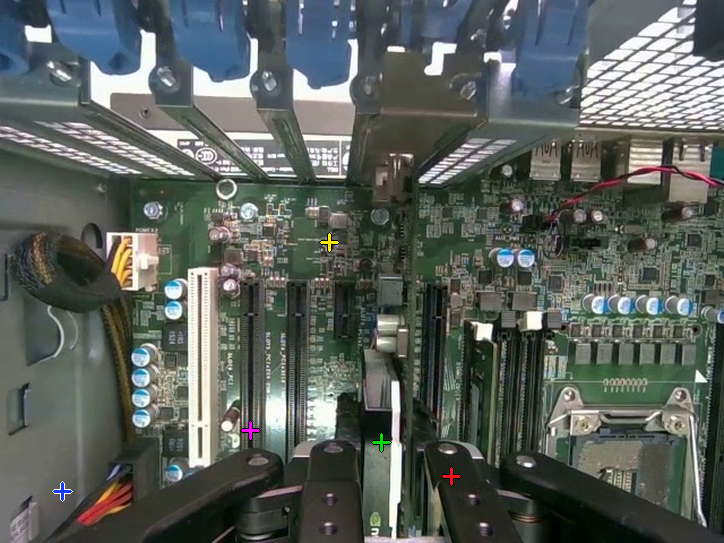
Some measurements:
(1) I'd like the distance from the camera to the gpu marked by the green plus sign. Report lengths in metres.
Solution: about 0.129m
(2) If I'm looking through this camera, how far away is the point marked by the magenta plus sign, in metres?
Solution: about 0.202m
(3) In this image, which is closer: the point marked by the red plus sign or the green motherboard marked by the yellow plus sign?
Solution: the point marked by the red plus sign
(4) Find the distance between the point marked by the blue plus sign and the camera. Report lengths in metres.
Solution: about 0.163m
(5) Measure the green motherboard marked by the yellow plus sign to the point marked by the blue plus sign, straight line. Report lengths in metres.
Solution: about 0.140m
